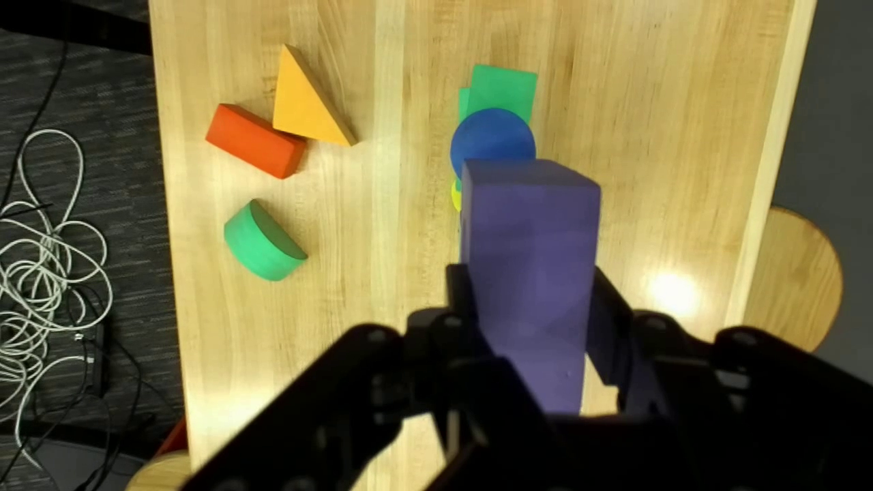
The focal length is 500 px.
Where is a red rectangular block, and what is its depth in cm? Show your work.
Pixel: (243, 135)
Edge pixels: (245, 160), (265, 120)
Apparent span = √((265 - 245)² + (160 - 120)²) = 45 px
Actual span ≈ 4.0 cm
Depth = focal length × actual span / apparent span = 500 × 4.0 / 45 = 44.4 cm
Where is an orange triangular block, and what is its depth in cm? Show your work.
Pixel: (304, 111)
Edge pixels: (273, 123), (323, 91)
Apparent span = √((323 - 273)² + (123 - 91)²) = 59 px
Actual span ≈ 5.3 cm
Depth = focal length × actual span / apparent span = 500 × 5.3 / 59 = 44.9 cm
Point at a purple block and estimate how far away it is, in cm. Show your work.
Pixel: (532, 202)
Edge pixels: (472, 284), (591, 287)
Apparent span = √((591 - 472)² + (287 - 284)²) = 119 px
Actual span ≈ 3.7 cm
Depth = focal length × actual span / apparent span = 500 × 3.7 / 119 = 15.5 cm
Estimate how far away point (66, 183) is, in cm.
131.7
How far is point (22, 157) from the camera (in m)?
1.298
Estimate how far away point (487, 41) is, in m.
0.462
